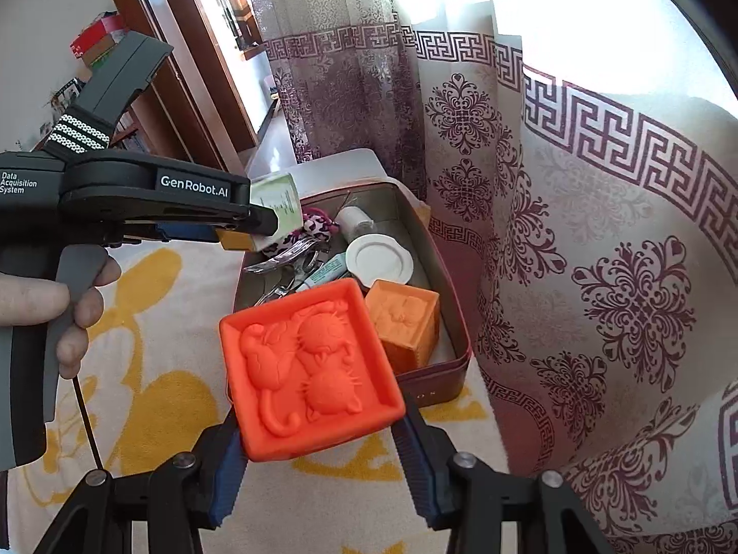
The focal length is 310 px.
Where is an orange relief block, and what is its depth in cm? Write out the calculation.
Pixel: (310, 377)
Opposite edges: (232, 395), (382, 348)
Apparent span = √((382 - 232)² + (395 - 348)²) = 157 px
Actual span ≈ 5.1 cm
Distance = focal length × actual span / apparent span = 310 × 5.1 / 157 = 10.1 cm
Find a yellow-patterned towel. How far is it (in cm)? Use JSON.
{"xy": [325, 546], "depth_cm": 18.2}
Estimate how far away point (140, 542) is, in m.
0.200
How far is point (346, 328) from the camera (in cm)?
10.4
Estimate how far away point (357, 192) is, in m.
0.346
